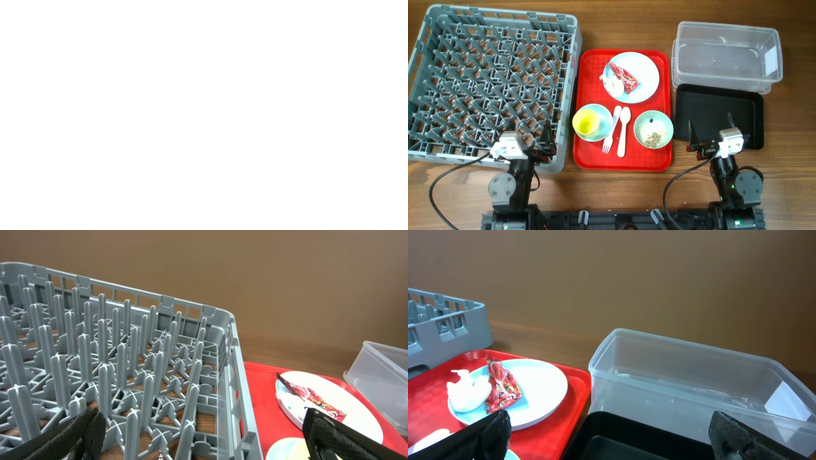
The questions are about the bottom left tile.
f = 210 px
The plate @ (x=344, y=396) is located 43.6 cm from the end effector's fingertips.
